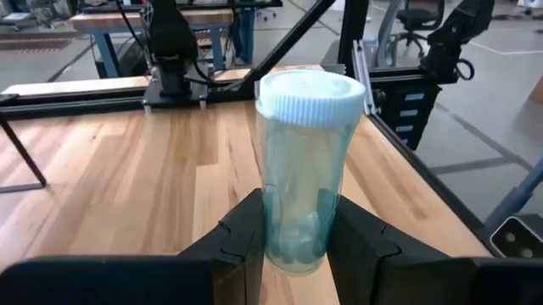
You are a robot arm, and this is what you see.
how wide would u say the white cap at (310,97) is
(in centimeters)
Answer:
About 2.7 centimeters, judging by the image.
